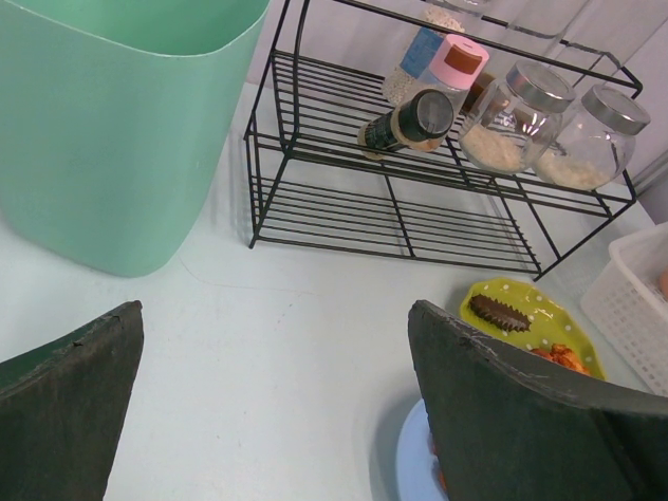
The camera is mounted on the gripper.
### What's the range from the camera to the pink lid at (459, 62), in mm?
428 mm.

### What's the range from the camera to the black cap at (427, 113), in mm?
372 mm.

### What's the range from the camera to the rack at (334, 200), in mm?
623 mm.

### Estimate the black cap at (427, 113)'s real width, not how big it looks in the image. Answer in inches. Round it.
About 2 in, judging by the image.

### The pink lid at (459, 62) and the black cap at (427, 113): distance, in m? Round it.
They're about 0.10 m apart.

